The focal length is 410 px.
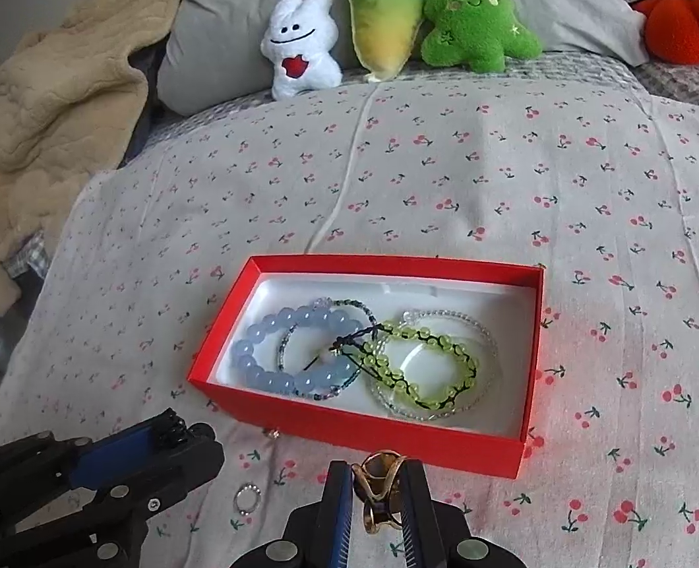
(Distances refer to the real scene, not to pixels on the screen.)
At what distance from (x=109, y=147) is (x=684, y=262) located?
921mm

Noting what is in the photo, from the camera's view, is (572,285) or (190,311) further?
(190,311)

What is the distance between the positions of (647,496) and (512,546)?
0.244 feet

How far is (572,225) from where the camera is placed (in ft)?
0.884

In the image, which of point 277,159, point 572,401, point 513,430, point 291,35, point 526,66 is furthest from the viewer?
point 291,35

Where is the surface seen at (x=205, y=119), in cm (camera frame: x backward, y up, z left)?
(-71.6, 33.0, 27.8)

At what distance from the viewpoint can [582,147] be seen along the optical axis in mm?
300

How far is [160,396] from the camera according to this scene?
0.272m

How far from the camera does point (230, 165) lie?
44.7 cm

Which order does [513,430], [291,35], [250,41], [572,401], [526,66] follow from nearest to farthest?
[513,430]
[572,401]
[526,66]
[291,35]
[250,41]

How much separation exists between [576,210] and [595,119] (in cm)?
12.0

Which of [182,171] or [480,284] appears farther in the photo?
[182,171]

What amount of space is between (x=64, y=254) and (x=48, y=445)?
0.604m

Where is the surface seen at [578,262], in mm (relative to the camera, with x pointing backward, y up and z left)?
(-246, 21, -154)

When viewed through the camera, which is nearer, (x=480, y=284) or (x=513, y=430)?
(x=513, y=430)

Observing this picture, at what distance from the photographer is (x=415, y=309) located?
217mm

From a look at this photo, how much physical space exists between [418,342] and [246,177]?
0.999ft

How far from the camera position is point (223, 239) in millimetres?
380

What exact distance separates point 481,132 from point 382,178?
9.8 cm

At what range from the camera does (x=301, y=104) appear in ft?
1.527

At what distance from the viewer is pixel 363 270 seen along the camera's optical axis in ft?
0.768

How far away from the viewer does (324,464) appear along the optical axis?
0.208 m

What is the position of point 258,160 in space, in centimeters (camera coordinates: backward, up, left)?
(-43.3, 14.0, 10.1)
